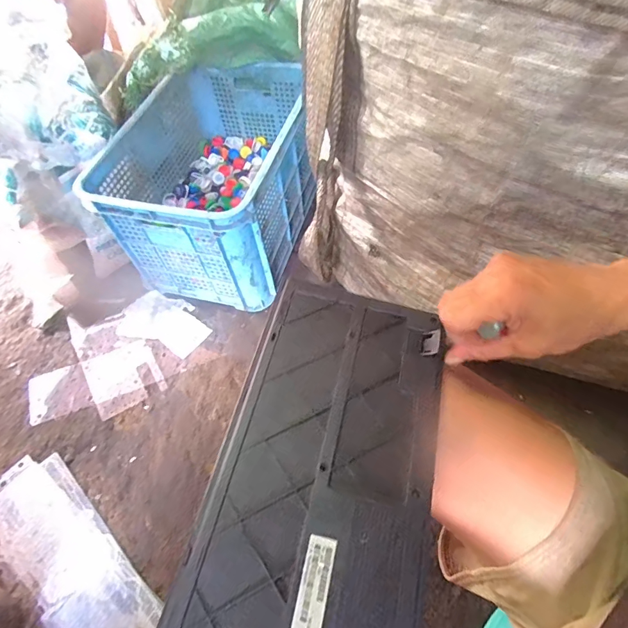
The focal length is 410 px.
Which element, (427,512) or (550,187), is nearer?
(427,512)

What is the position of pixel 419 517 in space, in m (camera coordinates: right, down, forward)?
(0.071, 0.136, 0.273)

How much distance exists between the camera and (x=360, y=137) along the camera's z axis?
0.58 meters

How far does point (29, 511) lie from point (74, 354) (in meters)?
0.32

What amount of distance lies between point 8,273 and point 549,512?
1228 mm

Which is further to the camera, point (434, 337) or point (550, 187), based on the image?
point (550, 187)

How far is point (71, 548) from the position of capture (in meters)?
0.69

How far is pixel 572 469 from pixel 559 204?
0.26 metres

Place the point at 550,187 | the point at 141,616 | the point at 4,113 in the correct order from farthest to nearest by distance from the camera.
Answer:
the point at 4,113 > the point at 141,616 > the point at 550,187

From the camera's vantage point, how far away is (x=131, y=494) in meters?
0.74

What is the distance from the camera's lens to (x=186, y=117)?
3.396 ft

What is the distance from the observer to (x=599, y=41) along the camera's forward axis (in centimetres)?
32.2

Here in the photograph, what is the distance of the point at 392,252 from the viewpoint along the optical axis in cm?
70.8

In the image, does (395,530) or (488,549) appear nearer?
(395,530)

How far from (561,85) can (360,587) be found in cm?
42.2

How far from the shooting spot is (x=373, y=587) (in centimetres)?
25.0

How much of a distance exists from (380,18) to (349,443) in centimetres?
43.4

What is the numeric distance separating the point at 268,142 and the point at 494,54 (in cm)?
82.8

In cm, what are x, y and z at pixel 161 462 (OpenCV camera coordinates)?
(-28.8, 28.2, 77.2)

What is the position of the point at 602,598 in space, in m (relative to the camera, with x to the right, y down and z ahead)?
(0.238, 0.234, 0.335)

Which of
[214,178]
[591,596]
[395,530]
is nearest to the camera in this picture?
[395,530]

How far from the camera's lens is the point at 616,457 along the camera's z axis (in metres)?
0.70

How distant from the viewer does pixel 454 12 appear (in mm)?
378
